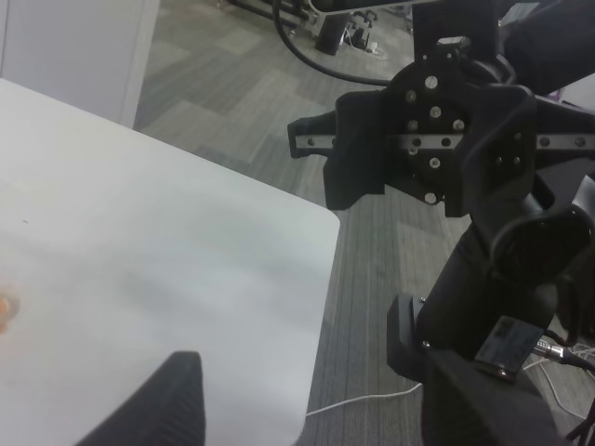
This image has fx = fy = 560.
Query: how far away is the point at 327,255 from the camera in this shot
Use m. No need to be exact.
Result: It's about 0.64 m away.
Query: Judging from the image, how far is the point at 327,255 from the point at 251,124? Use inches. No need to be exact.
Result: Somewhere around 87 in.
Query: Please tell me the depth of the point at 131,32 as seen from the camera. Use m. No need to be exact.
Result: About 1.35 m from the camera.
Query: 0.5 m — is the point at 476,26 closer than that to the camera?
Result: Yes.
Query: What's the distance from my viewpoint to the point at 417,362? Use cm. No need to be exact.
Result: It's about 47 cm away.
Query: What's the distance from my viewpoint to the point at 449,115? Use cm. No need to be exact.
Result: 29 cm.
